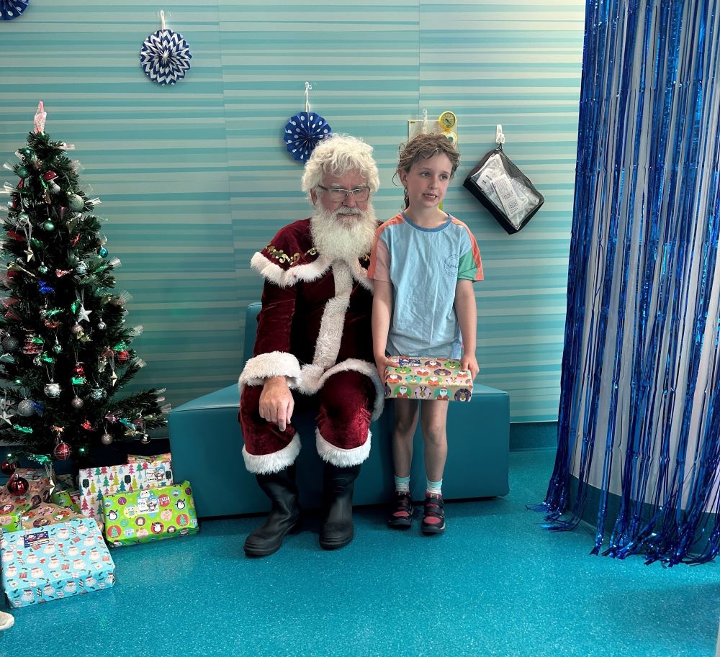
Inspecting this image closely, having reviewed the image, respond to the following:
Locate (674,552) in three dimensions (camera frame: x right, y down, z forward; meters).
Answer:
(1.07, 0.76, 2.07)

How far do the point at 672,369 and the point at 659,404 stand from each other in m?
0.13

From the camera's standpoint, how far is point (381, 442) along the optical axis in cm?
244

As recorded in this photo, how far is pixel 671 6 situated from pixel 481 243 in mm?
1349

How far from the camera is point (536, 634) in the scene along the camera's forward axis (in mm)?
1709

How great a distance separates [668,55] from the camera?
1932 millimetres

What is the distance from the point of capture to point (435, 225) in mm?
2240

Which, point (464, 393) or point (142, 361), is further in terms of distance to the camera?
point (142, 361)

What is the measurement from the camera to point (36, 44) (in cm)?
273

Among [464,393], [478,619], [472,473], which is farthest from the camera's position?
[472,473]

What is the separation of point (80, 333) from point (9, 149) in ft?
3.35

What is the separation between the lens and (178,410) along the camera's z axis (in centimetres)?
236

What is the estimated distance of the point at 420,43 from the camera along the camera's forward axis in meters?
2.88

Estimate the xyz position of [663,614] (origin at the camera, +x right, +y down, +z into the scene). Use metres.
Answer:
(0.90, 0.85, 1.79)

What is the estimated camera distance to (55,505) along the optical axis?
8.09 ft

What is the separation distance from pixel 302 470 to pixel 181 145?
1.62m

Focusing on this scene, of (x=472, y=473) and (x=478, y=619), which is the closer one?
(x=478, y=619)

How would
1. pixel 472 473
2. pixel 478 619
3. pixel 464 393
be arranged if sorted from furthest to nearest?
pixel 472 473
pixel 464 393
pixel 478 619

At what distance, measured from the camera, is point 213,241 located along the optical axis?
2.97 metres

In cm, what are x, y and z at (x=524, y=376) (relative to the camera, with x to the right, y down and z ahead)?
(87, 26, 322)

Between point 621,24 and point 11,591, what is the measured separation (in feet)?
8.92

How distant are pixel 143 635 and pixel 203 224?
72.4 inches

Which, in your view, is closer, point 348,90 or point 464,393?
point 464,393
